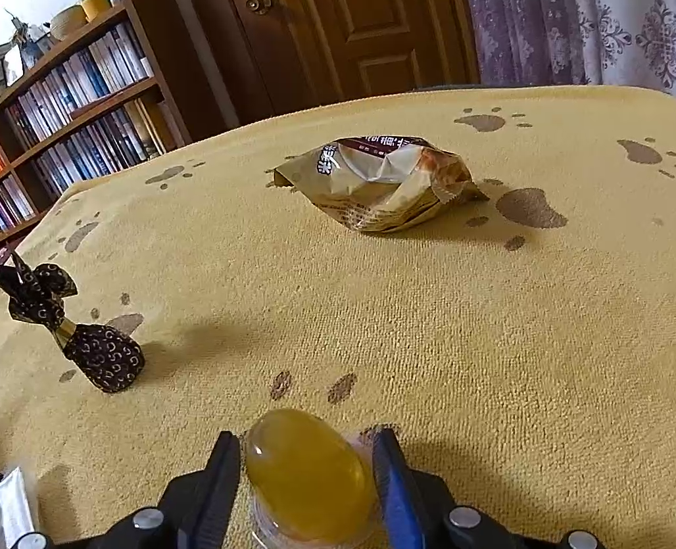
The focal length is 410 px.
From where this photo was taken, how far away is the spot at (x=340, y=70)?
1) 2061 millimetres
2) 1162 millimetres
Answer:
2
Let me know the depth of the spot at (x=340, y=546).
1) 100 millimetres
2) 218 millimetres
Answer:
1
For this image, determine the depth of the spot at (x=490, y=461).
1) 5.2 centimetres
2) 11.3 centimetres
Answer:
2
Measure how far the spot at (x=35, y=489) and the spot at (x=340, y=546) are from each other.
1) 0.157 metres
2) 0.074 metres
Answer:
1
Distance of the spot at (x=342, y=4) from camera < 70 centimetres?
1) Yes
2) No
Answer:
2
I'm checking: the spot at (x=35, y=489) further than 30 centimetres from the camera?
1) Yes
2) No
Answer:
2
